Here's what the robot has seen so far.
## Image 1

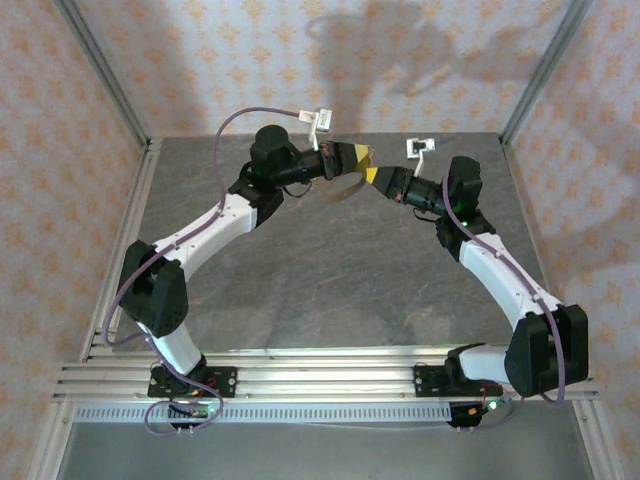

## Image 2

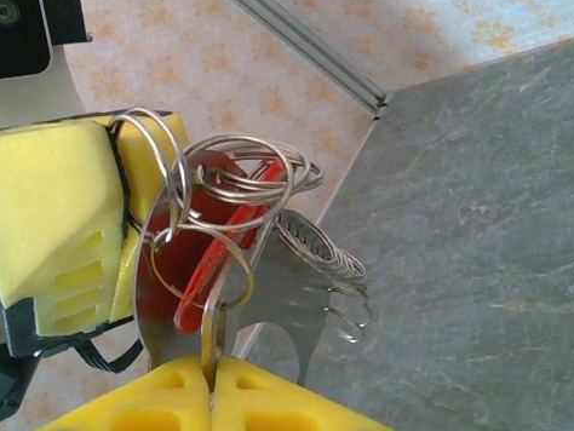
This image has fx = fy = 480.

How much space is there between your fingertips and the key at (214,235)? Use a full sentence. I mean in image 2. Measured from the fingertips, the key at (214,235) is 2.9 centimetres away.
